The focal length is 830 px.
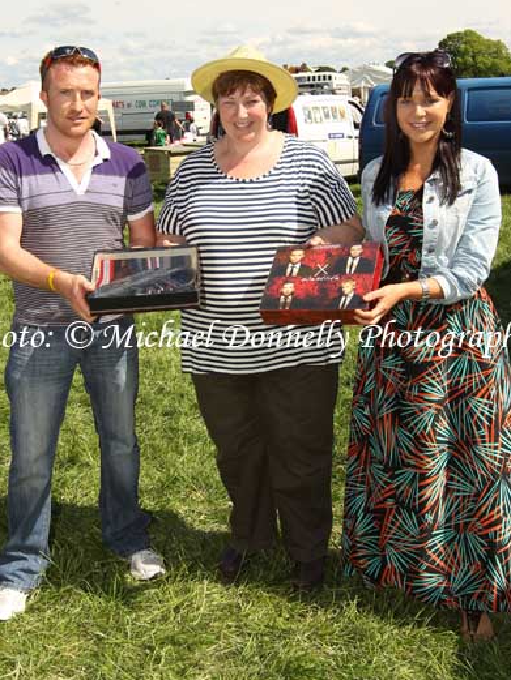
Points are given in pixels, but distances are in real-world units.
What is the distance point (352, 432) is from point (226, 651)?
3.21 ft

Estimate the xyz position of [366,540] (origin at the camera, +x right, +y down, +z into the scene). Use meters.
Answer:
(0.43, 0.79, 3.25)

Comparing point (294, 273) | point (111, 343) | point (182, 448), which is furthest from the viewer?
point (182, 448)

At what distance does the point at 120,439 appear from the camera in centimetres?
353

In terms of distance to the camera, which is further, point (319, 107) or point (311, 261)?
point (319, 107)

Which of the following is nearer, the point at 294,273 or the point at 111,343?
the point at 294,273

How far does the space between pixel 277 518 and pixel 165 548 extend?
0.57 metres

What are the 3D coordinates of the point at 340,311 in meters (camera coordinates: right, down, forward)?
(0.27, -0.09, 2.63)

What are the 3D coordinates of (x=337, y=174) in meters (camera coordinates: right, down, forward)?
(0.31, -0.62, 3.06)

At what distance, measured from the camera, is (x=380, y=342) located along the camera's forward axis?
3018mm

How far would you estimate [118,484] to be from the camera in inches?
144

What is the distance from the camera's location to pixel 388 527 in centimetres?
314

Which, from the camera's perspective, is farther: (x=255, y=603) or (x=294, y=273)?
(x=255, y=603)

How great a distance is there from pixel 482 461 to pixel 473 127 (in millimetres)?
11586

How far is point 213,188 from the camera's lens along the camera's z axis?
3052mm

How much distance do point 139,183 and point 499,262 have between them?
718 cm

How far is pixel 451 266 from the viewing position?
9.29 ft

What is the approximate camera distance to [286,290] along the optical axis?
2.76 meters

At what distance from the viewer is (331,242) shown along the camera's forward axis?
3029mm

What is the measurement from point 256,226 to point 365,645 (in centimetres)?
166

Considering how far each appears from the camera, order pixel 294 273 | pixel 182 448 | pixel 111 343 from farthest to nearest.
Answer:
pixel 182 448 > pixel 111 343 > pixel 294 273

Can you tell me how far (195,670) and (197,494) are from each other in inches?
59.3

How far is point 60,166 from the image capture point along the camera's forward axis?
309 cm
